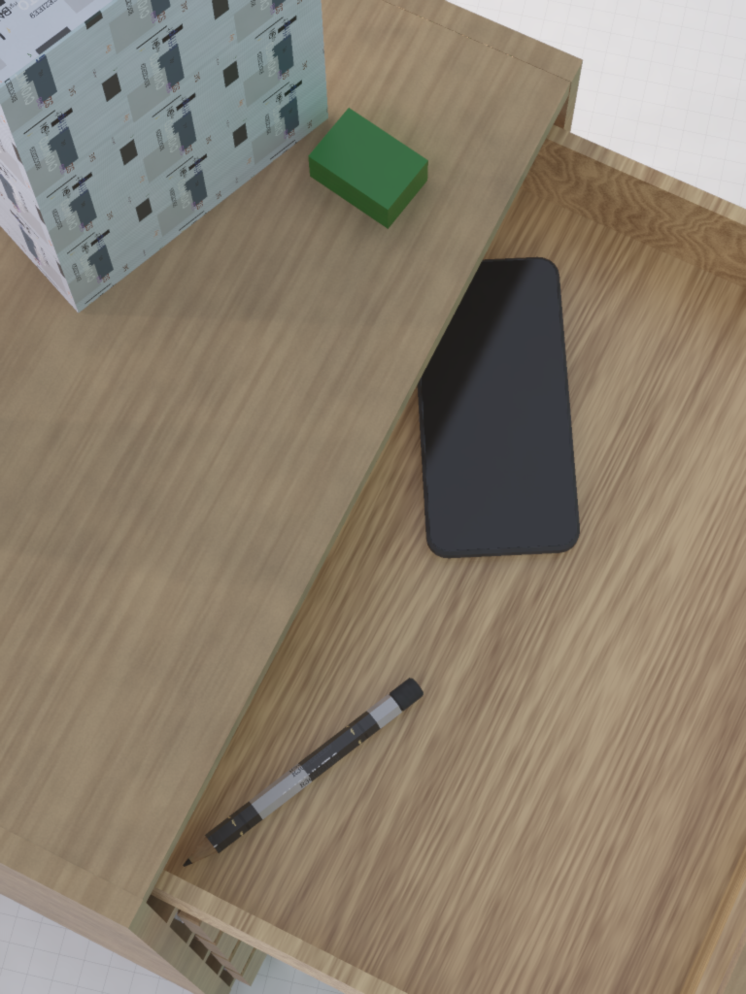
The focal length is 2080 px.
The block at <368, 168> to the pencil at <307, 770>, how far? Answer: 10.7 in
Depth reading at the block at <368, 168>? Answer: 36.3 in
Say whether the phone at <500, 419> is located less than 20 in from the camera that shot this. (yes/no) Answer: No
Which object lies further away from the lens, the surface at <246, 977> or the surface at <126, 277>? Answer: The surface at <246, 977>
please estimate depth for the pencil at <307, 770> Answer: 37.2 in
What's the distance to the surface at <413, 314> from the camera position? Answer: 36.3 in
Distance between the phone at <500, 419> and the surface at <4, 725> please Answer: 11.1 in
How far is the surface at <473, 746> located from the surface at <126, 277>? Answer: 10.5 in
